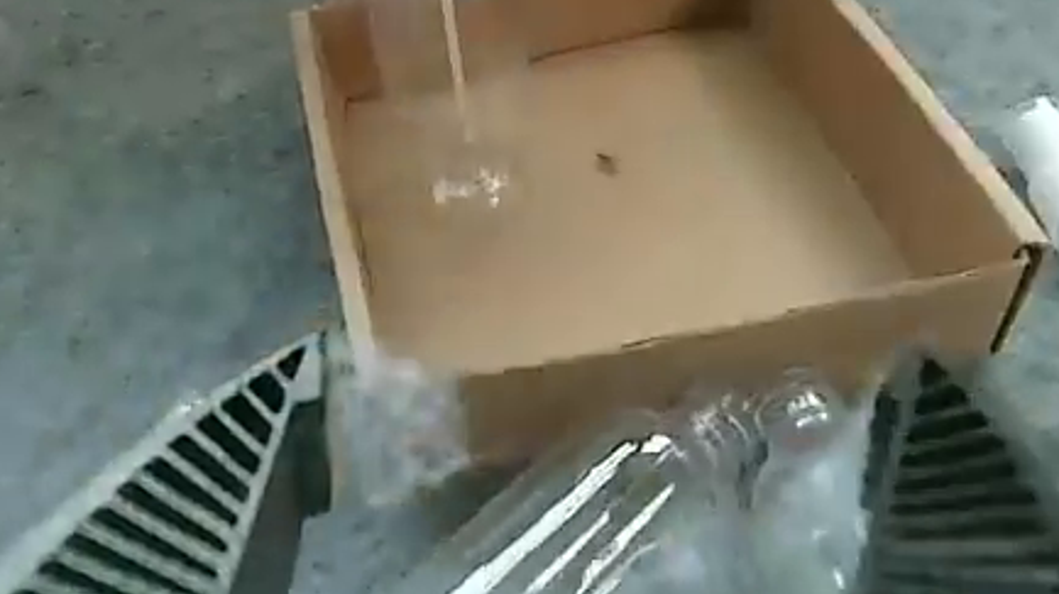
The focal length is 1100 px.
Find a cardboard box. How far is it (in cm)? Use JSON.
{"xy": [791, 209], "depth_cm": 31.0}
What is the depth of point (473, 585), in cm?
24.8
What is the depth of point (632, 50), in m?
0.368
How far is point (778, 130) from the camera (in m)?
0.332
